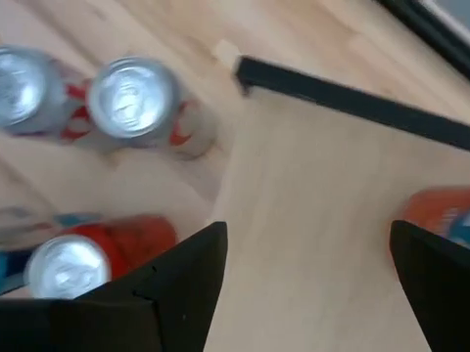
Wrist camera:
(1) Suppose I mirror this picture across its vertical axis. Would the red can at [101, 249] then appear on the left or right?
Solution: right
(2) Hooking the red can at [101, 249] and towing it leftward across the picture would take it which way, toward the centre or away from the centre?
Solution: away from the centre
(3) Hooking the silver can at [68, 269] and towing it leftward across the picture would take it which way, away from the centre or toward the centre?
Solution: away from the centre
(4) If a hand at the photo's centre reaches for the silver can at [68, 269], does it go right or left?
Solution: left
